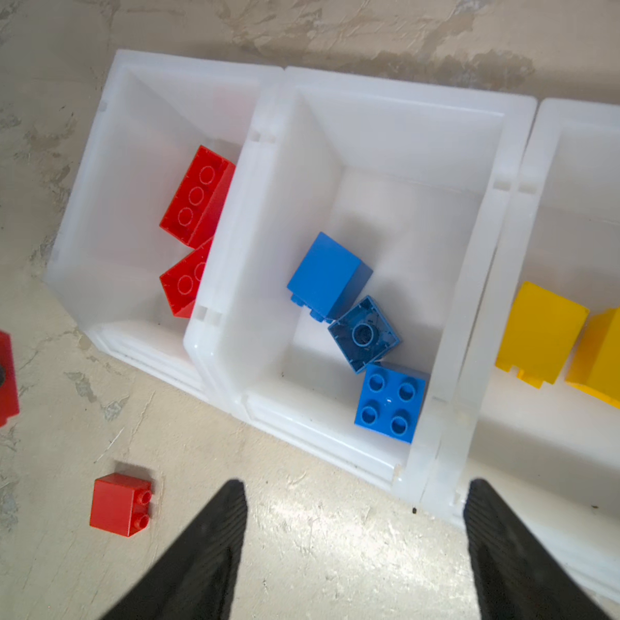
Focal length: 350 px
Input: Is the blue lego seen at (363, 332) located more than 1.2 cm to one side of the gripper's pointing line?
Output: Yes
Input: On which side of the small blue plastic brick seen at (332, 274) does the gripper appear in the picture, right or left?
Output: Right
